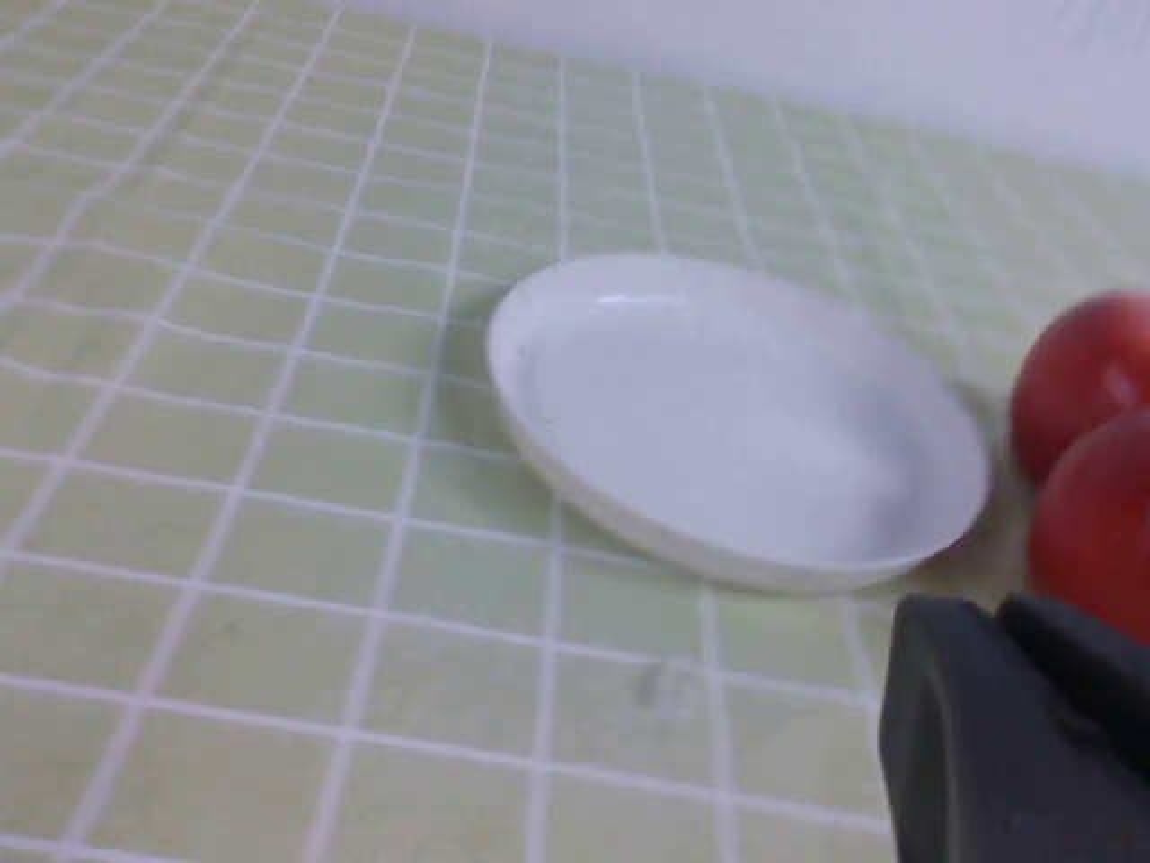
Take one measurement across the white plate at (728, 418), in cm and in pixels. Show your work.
Actual size ~ 18.0 cm
Opposite edges: (489, 328), (973, 520)
Apparent size = sqrt((973 - 489)**2 + (520 - 328)**2) = 521 px
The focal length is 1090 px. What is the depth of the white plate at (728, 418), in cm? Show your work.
Distance = focal length * actual size / apparent size = 1090 * 18.0 / 521 = 37.7 cm
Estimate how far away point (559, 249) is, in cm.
49.5
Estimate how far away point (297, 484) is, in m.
0.330
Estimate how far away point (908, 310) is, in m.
0.527
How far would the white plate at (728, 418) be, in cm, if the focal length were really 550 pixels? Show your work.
Distance = focal length * actual size / apparent size = 550 * 18.0 / 521 = 19.0 cm
